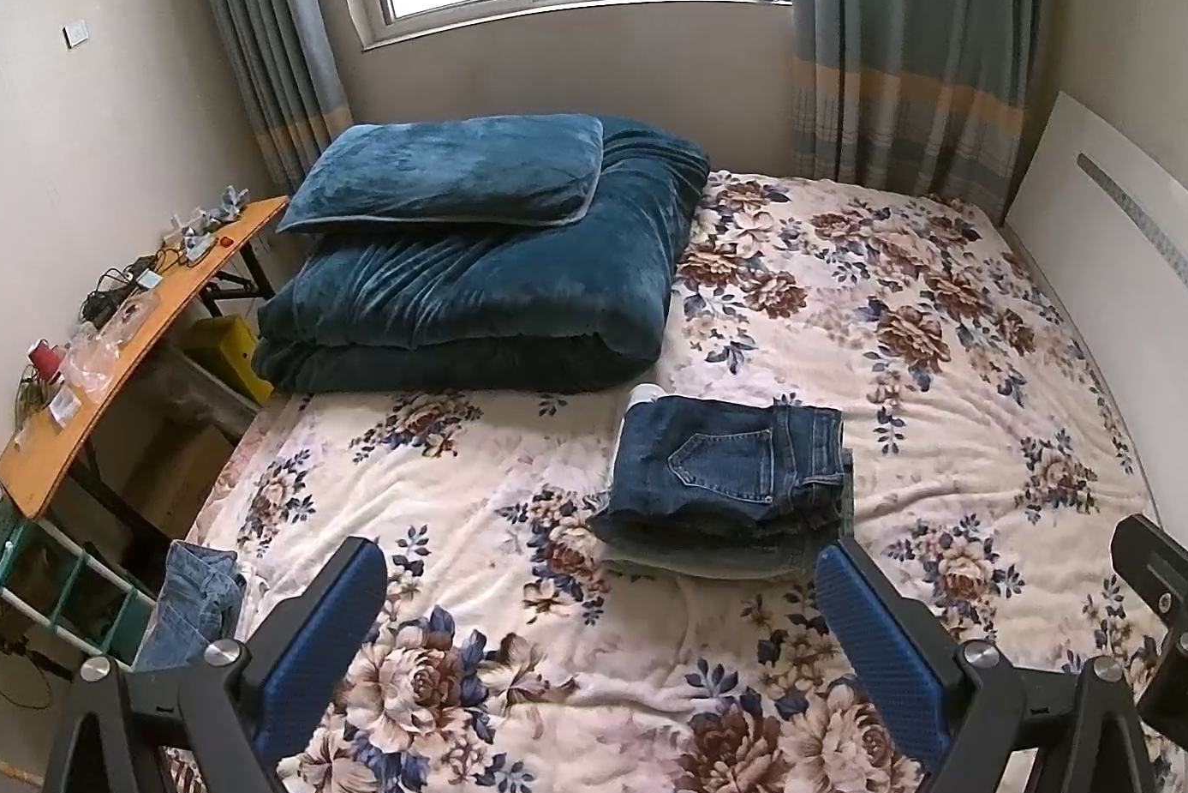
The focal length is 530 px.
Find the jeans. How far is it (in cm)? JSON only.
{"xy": [719, 491], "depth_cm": 56.5}
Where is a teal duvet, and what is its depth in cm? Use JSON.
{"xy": [562, 309], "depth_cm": 79.4}
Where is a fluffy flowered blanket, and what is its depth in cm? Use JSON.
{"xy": [548, 731], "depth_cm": 51.1}
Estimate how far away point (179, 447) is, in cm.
127.2
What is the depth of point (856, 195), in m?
1.213
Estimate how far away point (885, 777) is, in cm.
41.5
